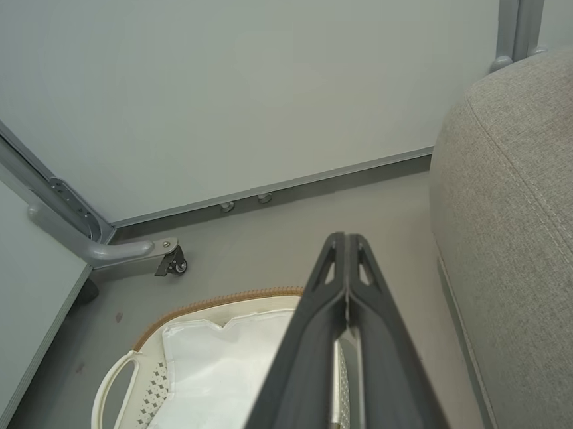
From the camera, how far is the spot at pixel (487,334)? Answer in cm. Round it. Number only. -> 25
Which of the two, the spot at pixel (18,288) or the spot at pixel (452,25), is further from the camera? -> spot at pixel (18,288)
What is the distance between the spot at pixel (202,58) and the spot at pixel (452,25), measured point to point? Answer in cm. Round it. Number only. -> 43
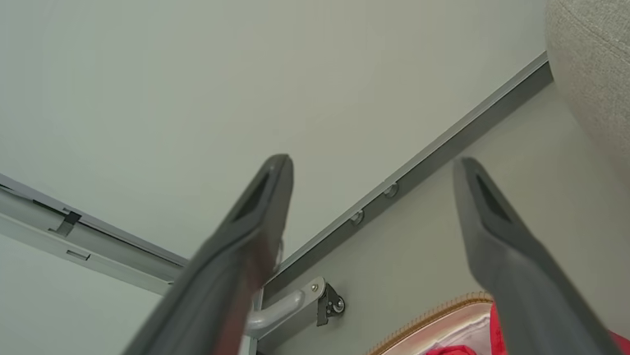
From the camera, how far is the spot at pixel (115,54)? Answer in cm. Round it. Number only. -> 61
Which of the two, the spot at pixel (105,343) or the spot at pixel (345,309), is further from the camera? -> spot at pixel (345,309)
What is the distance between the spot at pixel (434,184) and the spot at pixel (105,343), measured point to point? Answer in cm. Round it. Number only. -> 62
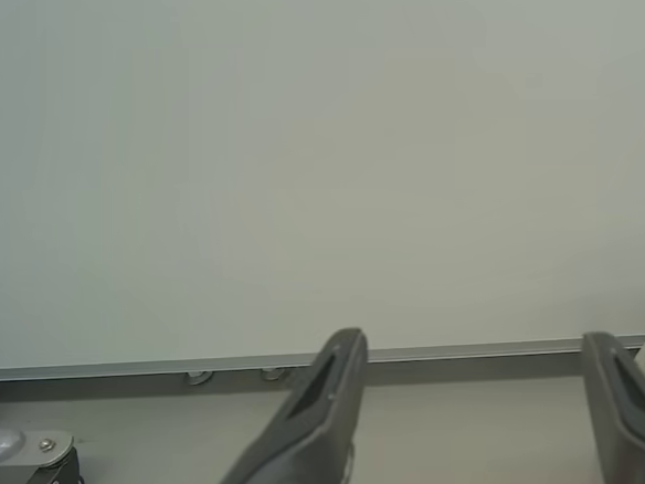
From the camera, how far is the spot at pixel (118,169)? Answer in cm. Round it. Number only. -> 57
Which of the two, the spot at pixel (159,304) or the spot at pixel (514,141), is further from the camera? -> spot at pixel (159,304)
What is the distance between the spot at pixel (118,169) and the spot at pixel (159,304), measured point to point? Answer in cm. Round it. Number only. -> 16
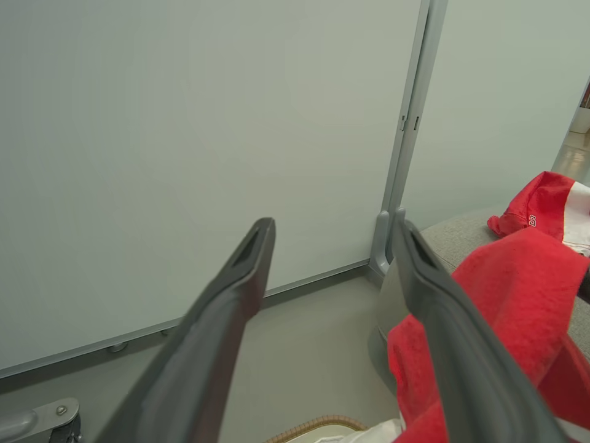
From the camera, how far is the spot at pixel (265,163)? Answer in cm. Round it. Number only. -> 59
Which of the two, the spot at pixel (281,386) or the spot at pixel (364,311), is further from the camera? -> spot at pixel (364,311)
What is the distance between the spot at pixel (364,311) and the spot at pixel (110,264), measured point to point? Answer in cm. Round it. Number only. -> 59
